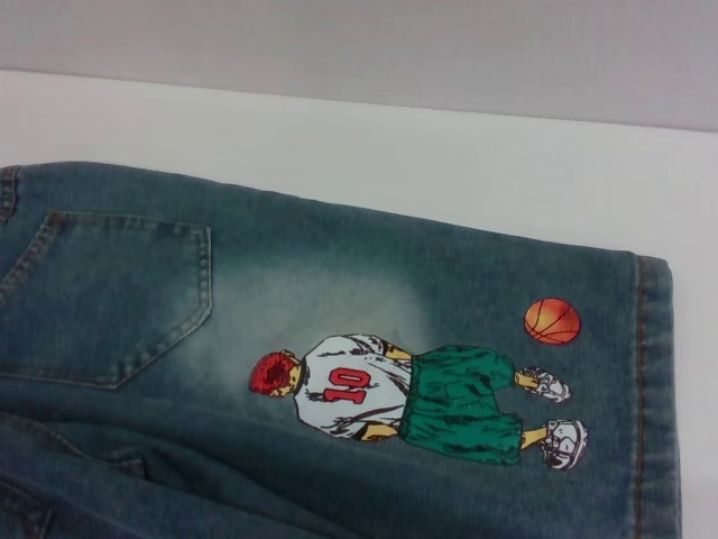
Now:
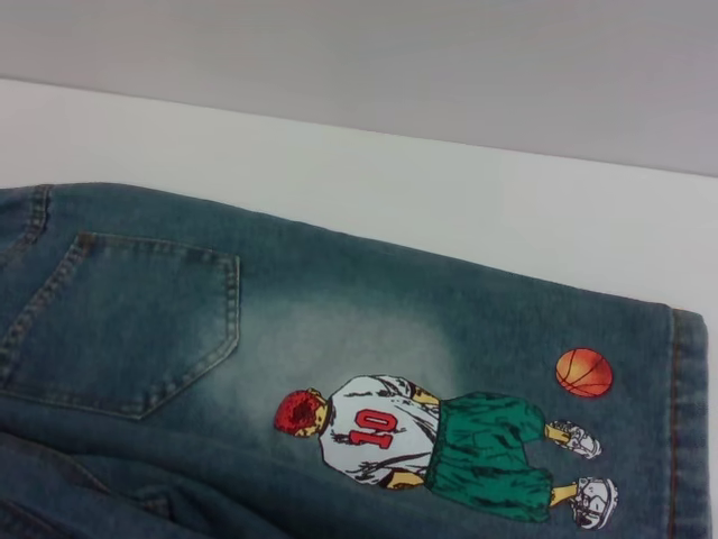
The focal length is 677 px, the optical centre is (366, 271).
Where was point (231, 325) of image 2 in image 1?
[204, 293]
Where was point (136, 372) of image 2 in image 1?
[110, 343]
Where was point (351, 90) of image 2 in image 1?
[317, 60]
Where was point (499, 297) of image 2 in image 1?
[468, 253]
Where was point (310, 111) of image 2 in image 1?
[277, 84]
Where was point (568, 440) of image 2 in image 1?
[537, 386]
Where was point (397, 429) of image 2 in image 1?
[370, 385]
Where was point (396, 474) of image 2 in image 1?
[370, 427]
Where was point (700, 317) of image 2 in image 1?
[665, 262]
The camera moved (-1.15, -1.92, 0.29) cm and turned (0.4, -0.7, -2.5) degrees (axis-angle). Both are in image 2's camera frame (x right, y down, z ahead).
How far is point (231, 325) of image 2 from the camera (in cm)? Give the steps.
In image 1: (204, 293)
Lens distortion: small
With the camera's turn undone = (204, 293) rotated by (-0.4, 0.7, 2.5) degrees = (212, 291)
Parallax in y = 291 - 325 = -34 px
Pixels from centre = 291 - 271 = 20 px
Depth = (focal length * move down - pixels from centre * move ahead) / parallax = (677 * (-1.92) - 20 * 0.29) / (-34) = (-1299.84 - 5.8) / (-34) = -1305.64 / (-34) = 38.4 cm
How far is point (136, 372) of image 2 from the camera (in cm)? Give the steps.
In image 1: (110, 343)
Lens distortion: small
With the camera's turn undone = (110, 343) rotated by (-0.4, 0.7, 2.5) degrees = (116, 336)
Parallax in y = 336 - 372 = -36 px
Pixels from centre = 336 - 271 = 65 px
Depth = (focal length * move down - pixels from centre * move ahead) / parallax = (677 * (-1.92) - 65 * 0.29) / (-36) = (-1299.84 - 18.85) / (-36) = -1318.69 / (-36) = 36.6 cm
